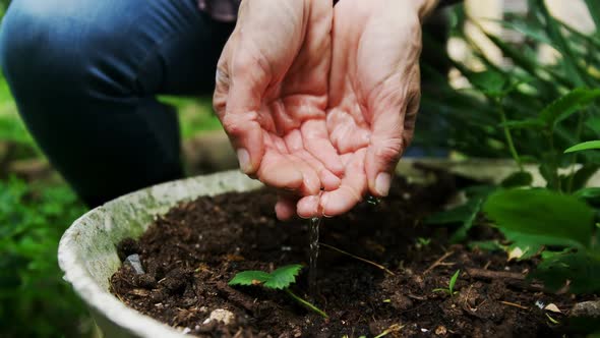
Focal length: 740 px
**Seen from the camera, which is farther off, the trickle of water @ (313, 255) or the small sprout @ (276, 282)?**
trickle of water

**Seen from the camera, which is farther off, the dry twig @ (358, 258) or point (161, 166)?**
point (161, 166)

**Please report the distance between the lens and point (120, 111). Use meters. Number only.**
0.721

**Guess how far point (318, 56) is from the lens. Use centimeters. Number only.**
62.6

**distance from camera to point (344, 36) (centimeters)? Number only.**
62.4

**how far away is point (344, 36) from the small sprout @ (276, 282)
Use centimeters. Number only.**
23.9

